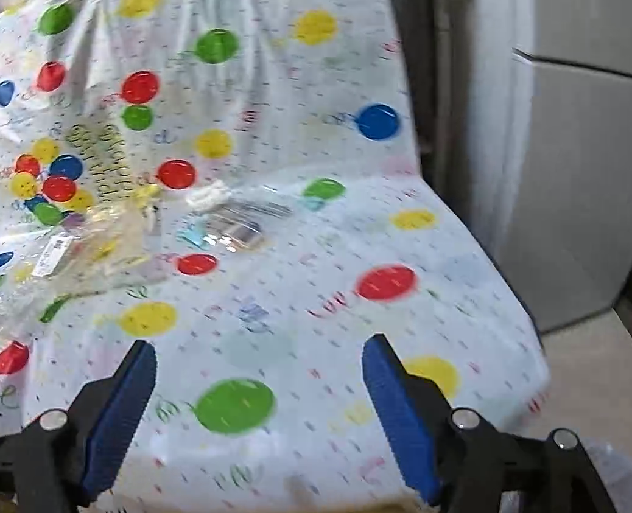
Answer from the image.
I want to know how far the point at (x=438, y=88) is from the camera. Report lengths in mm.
547 millimetres
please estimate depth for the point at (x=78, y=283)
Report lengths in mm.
319 millimetres
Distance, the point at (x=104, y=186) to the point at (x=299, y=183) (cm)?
26.6 centimetres
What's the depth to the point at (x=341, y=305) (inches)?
11.6 inches
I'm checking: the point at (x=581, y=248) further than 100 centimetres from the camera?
nope
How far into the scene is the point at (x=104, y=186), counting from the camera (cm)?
44.5 centimetres
